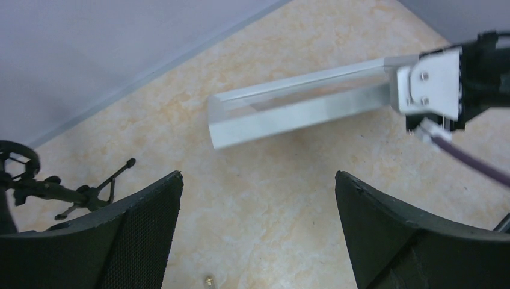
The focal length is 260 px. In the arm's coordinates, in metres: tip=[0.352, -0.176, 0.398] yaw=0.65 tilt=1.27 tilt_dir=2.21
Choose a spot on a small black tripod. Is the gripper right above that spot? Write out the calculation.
Small black tripod: pixel (47, 189)
Going straight down, the gripper lands at: (257, 231)
Offset right in the image ≈ -0.270 m
Offset up in the image ≈ 0.036 m
Image right, in the arm's axes = (cos(yaw), sin(yaw)) = (cos(0.65), sin(0.65)) = (0.796, 0.605)
Image up, in the arm's axes = (-sin(yaw), cos(yaw)) = (-0.605, 0.796)
Move = offset right · image right + offset up · image up = -0.270 · (0.796, 0.605) + 0.036 · (-0.605, 0.796) = (-0.237, -0.135) m
Goal = tip + move = (0.352, -0.176) + (-0.237, -0.135) = (0.115, -0.311) m
Length of the move = √((-0.237)² + (-0.135)²) = 0.273 m
Lined up (within 0.02 m)? 0.273 ≥ 0.02, so no
